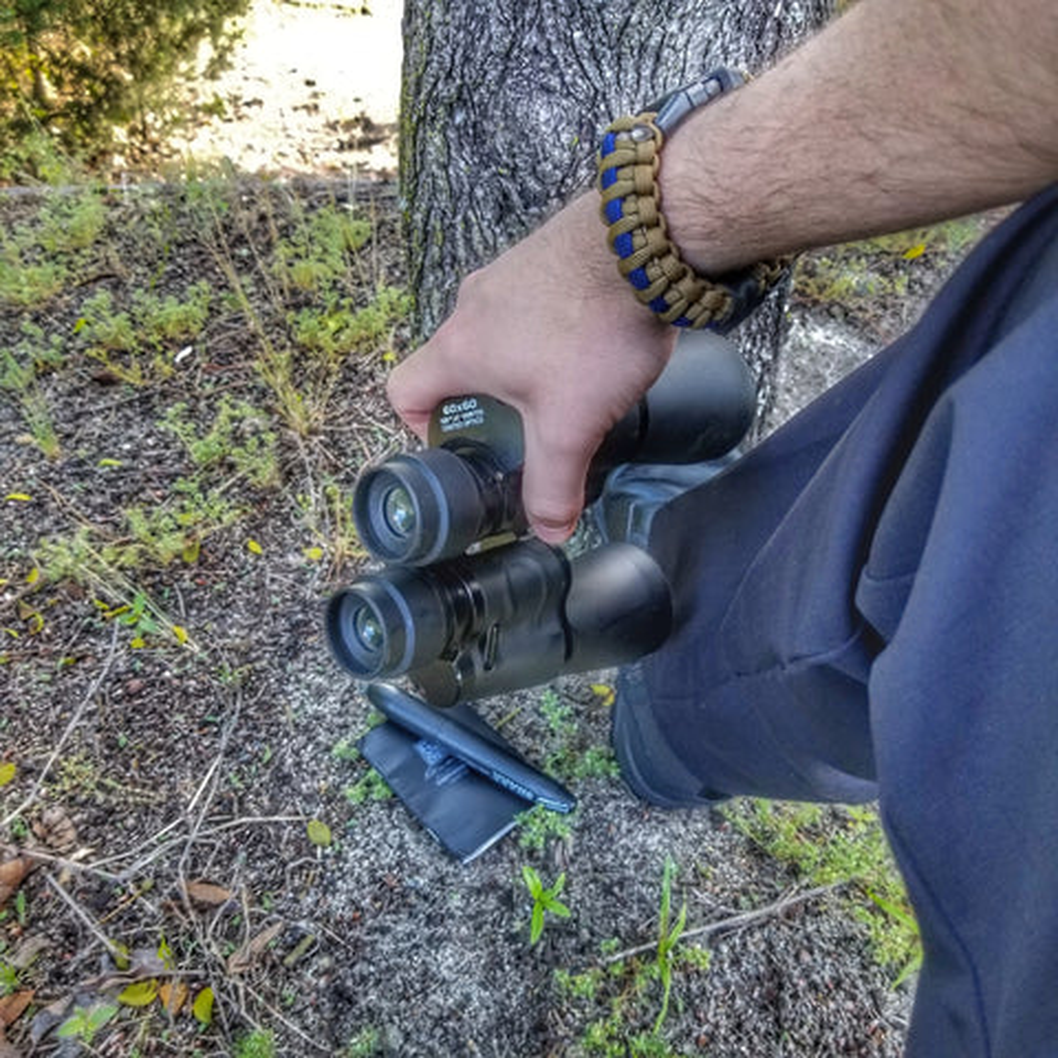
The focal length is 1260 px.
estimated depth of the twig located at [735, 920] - 0.616 m
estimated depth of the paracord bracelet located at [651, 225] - 0.450 m
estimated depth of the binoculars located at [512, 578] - 0.529 m
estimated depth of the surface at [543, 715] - 0.698 m
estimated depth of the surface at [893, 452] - 0.434 m
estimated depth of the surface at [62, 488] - 0.769 m
